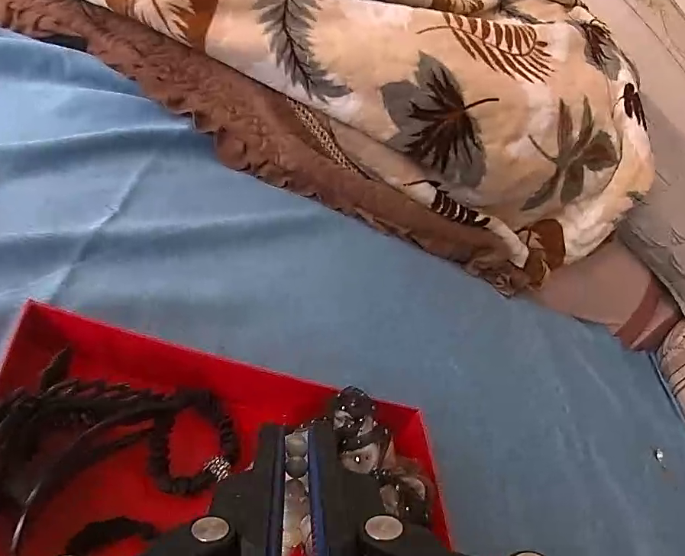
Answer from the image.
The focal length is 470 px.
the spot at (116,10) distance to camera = 0.35m
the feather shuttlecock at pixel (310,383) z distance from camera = feather shuttlecock not found
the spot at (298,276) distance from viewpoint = 0.36m
